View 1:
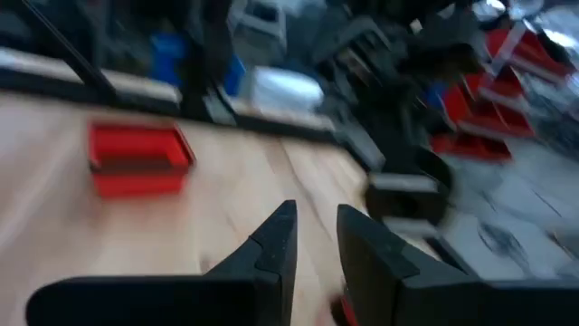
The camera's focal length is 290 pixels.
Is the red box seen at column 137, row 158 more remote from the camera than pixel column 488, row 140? No.
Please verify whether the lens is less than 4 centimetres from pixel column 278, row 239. No.
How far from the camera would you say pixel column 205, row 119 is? 57.5 centimetres.
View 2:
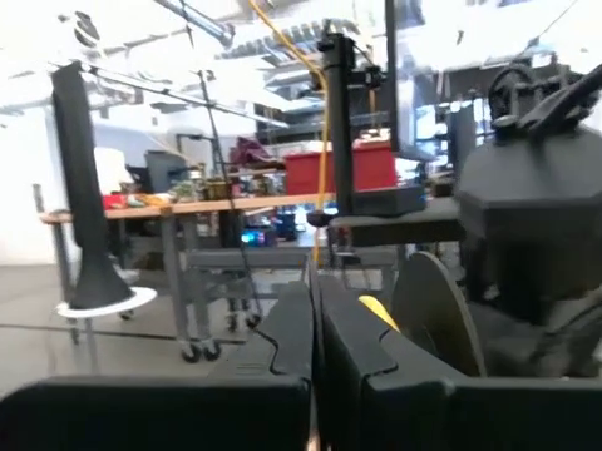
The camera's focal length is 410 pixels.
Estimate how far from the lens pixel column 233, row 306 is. 293.9 centimetres.
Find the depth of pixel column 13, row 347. 278.3 centimetres.
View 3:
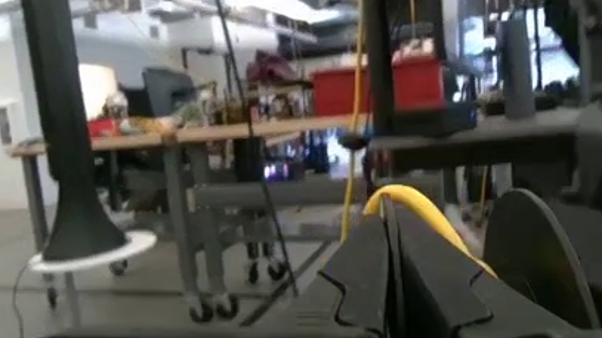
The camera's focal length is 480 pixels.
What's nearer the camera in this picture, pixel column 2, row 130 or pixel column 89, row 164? Pixel column 89, row 164.
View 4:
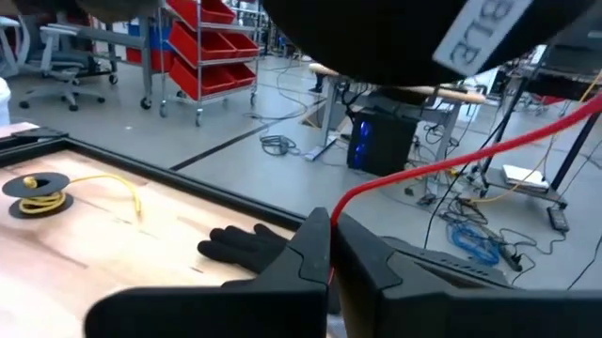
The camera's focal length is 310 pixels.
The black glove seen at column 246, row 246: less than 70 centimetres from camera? Yes.
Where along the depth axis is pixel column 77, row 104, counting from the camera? 301.8 centimetres.
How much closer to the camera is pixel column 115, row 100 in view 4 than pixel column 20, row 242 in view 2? 174.1 centimetres.
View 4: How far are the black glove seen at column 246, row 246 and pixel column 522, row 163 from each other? 320.0 centimetres.
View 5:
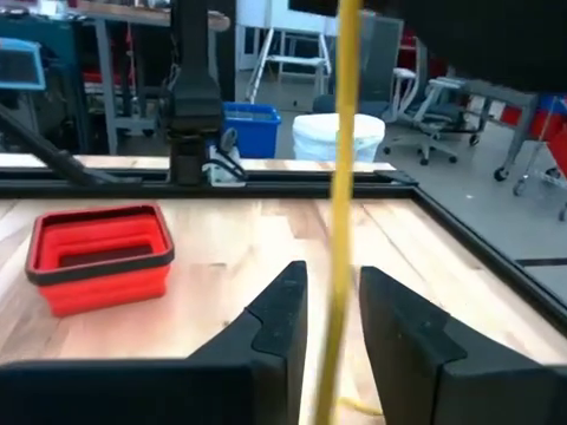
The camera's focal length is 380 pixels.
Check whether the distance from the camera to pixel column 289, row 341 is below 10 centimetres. Yes.
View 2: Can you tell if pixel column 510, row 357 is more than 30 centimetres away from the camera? No.
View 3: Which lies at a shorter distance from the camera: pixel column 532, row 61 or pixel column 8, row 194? Pixel column 532, row 61.
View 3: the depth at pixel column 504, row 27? 97.9 centimetres.
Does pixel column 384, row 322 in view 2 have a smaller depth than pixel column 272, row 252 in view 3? Yes.
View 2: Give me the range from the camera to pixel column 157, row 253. 325.7 centimetres.
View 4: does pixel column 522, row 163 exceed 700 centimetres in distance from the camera No.
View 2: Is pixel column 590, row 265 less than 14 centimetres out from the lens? No.
